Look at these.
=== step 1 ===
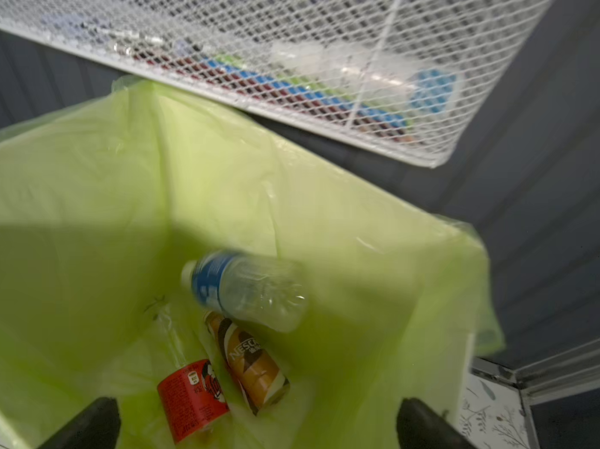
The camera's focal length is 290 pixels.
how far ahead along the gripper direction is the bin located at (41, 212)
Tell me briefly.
Estimated 143mm.
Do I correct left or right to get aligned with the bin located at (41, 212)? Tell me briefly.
Easy: left.
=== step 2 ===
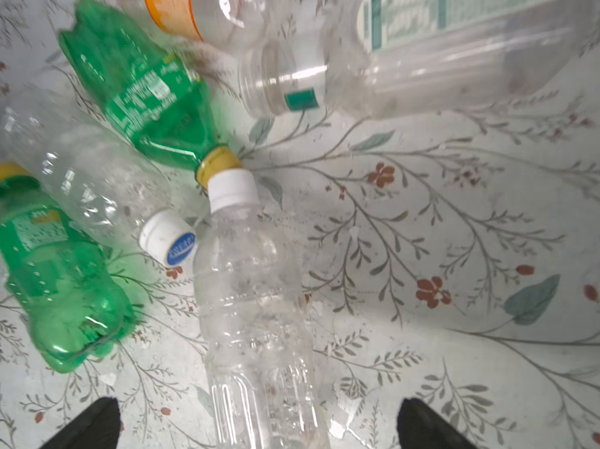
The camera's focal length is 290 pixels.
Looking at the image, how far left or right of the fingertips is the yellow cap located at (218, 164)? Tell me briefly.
24mm left, more or less.
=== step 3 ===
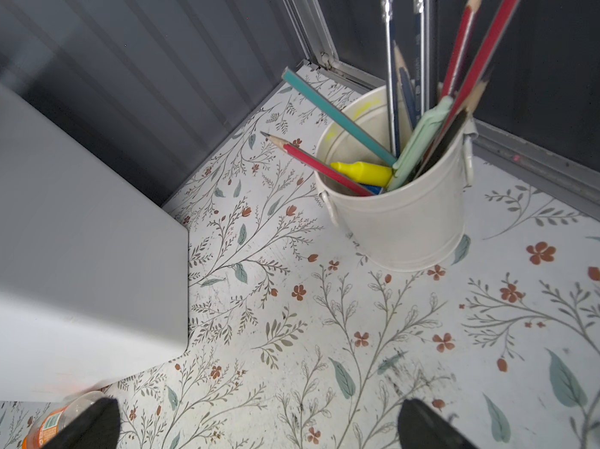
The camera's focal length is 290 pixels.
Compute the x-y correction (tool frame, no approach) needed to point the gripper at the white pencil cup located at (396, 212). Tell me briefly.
Slide 92mm right and 24mm up.
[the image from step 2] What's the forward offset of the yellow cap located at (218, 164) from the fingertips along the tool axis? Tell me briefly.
About 130mm, forward only.
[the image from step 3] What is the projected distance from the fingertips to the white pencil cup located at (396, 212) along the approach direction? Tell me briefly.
About 115mm.
